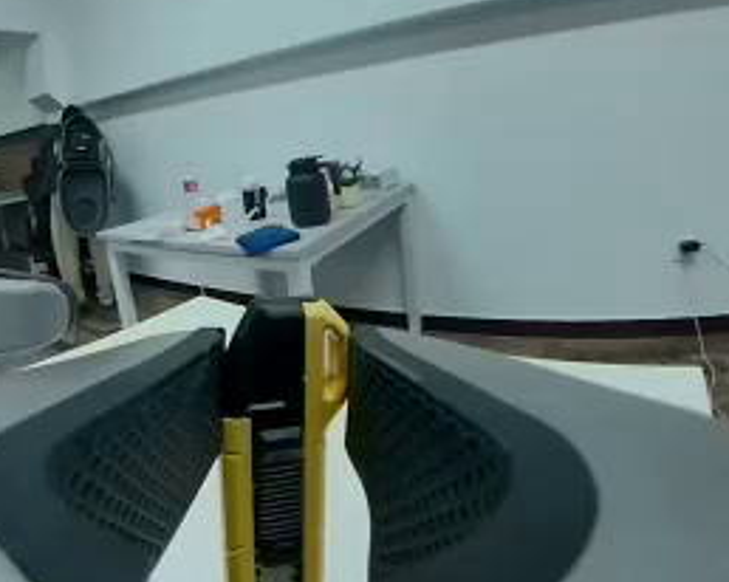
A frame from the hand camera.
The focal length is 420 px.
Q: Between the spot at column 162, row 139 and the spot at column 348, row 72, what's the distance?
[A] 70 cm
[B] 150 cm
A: [B]
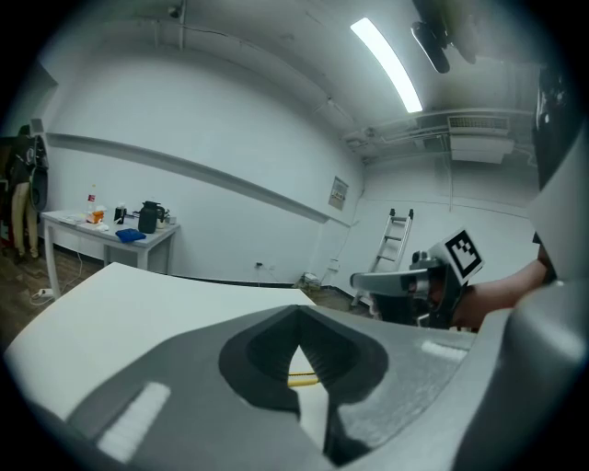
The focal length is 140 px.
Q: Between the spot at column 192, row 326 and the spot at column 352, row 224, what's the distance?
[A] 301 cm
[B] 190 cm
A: [A]
